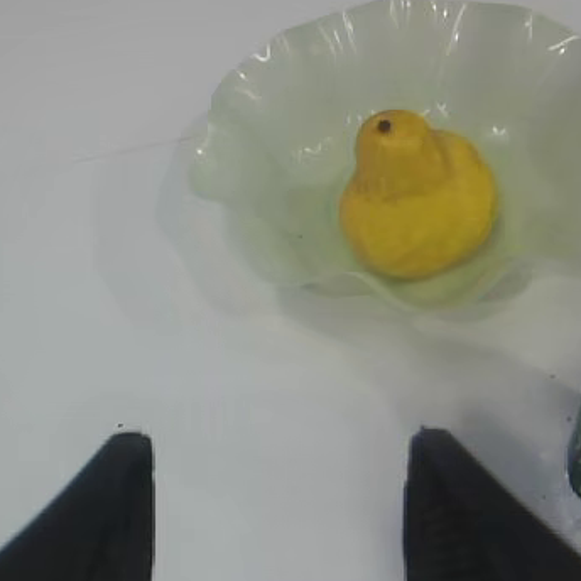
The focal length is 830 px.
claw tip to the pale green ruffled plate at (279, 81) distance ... 36 cm
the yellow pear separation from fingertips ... 27 cm
